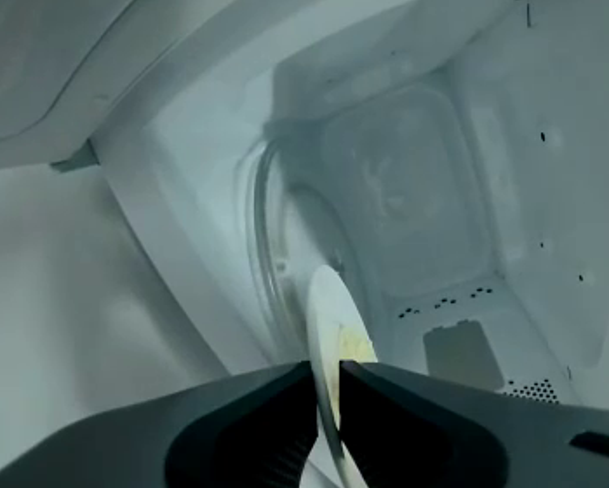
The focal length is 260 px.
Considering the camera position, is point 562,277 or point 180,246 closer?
point 180,246

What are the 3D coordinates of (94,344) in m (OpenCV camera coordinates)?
(-0.088, 0.042, 0.092)

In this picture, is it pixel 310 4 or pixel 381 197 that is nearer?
pixel 310 4

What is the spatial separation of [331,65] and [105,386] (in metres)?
0.244

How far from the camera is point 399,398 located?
67mm

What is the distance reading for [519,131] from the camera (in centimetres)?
17.5

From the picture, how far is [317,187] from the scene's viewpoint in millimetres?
267

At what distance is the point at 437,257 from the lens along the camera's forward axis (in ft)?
1.070

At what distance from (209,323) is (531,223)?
0.285 m

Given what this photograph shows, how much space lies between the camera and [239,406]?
2.64 inches

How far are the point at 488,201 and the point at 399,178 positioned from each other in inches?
4.48

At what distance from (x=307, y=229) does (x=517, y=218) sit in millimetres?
223

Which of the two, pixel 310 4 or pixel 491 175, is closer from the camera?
pixel 310 4

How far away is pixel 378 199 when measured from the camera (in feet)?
1.045

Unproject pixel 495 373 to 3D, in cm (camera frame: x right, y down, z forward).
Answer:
(17.9, 12.7, 20.2)

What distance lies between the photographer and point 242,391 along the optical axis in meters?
0.076

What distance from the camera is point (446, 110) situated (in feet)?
0.866

